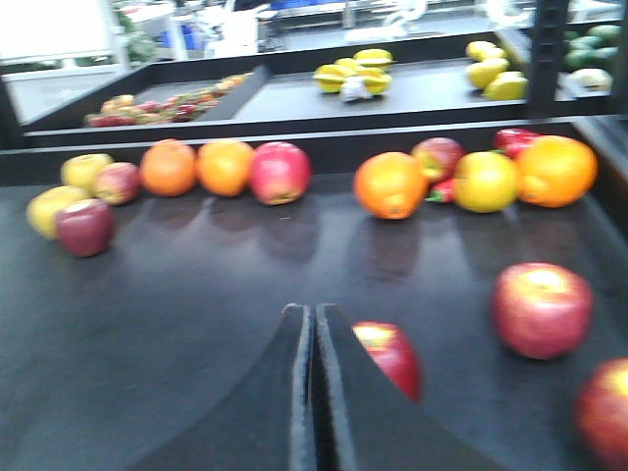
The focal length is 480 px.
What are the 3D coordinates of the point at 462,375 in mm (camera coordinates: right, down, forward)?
(129, 133, 418)

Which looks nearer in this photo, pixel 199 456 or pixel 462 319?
pixel 199 456

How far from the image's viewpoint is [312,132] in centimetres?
85.8

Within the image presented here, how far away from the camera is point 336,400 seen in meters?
0.08

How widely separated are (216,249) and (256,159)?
0.16 m

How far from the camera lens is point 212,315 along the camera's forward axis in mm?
548

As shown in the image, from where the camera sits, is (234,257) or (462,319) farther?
(234,257)

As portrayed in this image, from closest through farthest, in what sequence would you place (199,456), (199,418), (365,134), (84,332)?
(199,456), (199,418), (84,332), (365,134)

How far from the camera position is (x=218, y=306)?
0.56 meters

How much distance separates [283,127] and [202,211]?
25.9cm

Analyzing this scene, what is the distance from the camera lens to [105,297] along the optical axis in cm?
60.4

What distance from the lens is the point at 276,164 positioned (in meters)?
0.73

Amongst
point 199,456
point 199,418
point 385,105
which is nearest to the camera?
point 199,456

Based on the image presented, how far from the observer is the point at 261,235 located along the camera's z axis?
2.294 feet

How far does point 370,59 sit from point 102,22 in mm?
848

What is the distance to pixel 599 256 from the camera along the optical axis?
0.56m

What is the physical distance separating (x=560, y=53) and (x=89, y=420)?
0.78 metres

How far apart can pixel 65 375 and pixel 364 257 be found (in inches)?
13.84

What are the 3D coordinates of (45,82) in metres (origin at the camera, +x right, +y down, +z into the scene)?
(-0.933, -0.485, 1.725)

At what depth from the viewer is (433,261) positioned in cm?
59.3

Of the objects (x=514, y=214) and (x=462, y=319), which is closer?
(x=462, y=319)

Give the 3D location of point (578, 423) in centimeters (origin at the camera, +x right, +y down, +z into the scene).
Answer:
(18.4, 14.0, 33.6)

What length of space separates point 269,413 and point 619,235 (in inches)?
25.27
